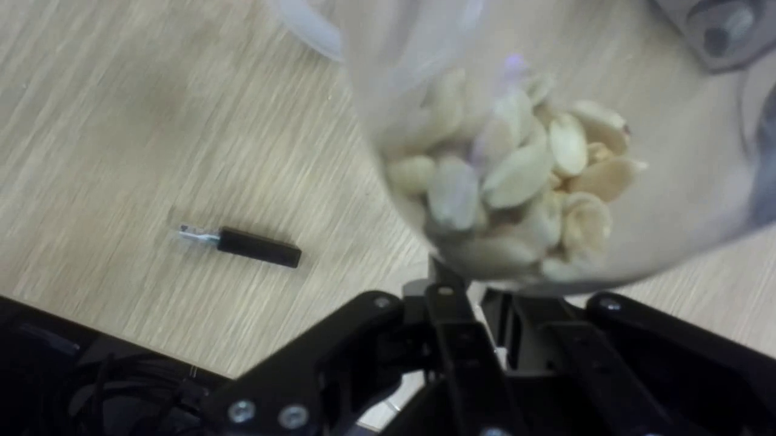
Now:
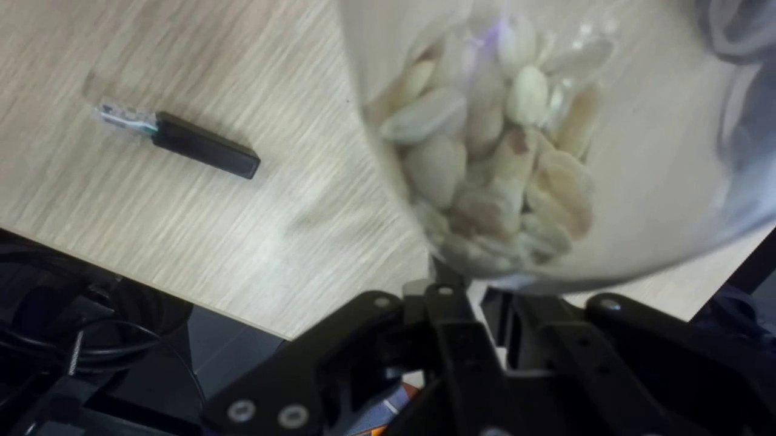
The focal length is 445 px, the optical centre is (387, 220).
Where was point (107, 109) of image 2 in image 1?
[183, 228]
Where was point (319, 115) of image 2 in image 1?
[345, 208]
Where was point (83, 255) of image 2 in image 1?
[172, 353]
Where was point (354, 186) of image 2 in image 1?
[387, 264]
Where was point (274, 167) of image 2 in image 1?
[315, 258]
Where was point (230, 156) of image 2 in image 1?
[276, 250]
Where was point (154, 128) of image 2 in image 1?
[217, 238]
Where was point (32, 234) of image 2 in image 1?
[134, 338]
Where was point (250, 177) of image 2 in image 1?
[295, 266]
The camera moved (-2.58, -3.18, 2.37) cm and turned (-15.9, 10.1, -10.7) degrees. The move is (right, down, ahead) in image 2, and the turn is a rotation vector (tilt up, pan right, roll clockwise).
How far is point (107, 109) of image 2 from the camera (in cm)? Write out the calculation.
In image 1: (183, 228)
Lens distortion: small
Without the rotation = (183, 228) rotated by (15.9, -10.1, 10.7) degrees = (80, 43)
Parallax in y = 43 - 109 = -66 px
Pixels from centre = 43 - 220 = -177 px
Depth = (focal length × move down - pixels from centre × move ahead) / parallax = (445 × (-3.18) - (-177) × 2.37) / (-66) = (-1415.1 - (-419.49)) / (-66) = -995.61 / (-66) = 15.1 cm
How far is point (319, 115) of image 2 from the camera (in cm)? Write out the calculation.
In image 1: (345, 208)
Lens distortion: small
Without the rotation = (345, 208) rotated by (15.9, -10.1, 10.7) degrees = (275, 62)
Parallax in y = 62 - 115 = -53 px
Pixels from centre = 62 - 220 = -158 px
Depth = (focal length × move down - pixels from centre × move ahead) / parallax = (445 × (-3.18) - (-158) × 2.37) / (-53) = (-1415.1 - (-374.46)) / (-53) = -1040.64 / (-53) = 19.6 cm
